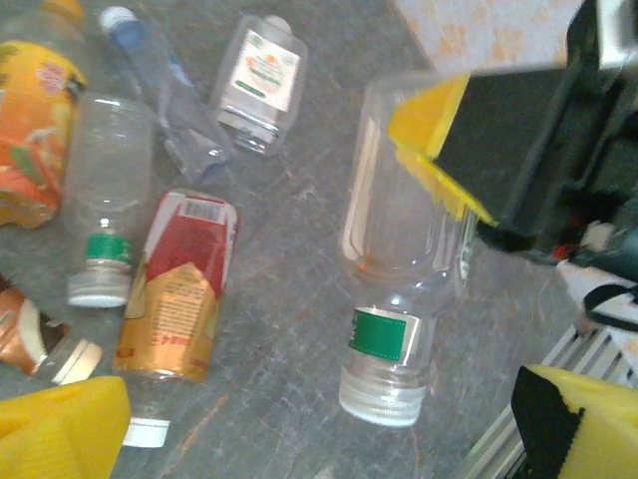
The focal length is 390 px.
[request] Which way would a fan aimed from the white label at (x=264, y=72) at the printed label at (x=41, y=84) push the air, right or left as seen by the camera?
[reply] Left
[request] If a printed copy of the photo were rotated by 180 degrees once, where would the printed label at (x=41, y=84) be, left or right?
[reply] Right
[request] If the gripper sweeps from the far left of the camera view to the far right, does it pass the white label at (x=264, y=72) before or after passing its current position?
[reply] Before
